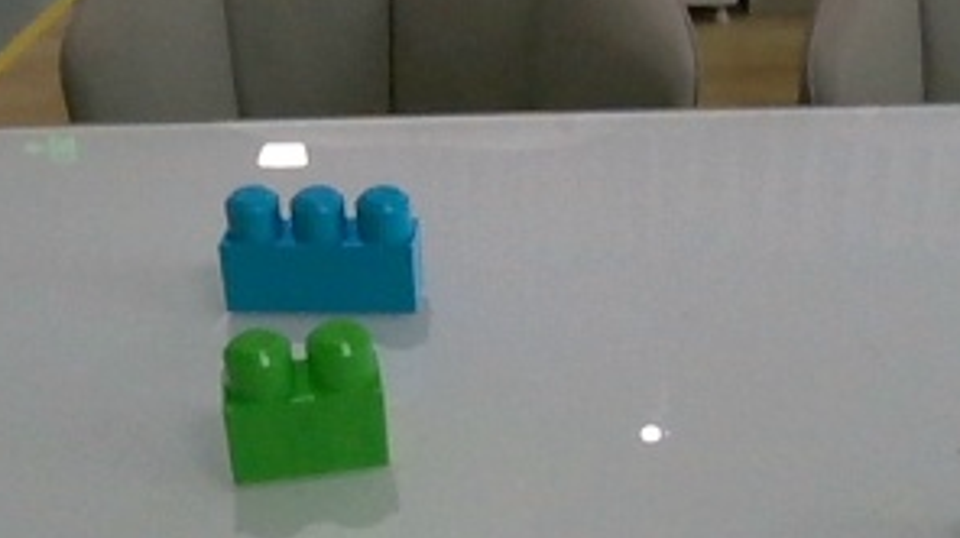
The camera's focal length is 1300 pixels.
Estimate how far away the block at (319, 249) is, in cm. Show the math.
Actual size ≈ 9.6 cm
Endpoints: (222, 249), (420, 249)
Size in pixels = 420 - 222 = 198 px
Depth = focal length · actual size / size in pixels = 1300 · 9.6 / 198 = 63.0 cm
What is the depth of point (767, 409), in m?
0.567
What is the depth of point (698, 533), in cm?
49.5
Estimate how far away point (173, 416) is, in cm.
57.3
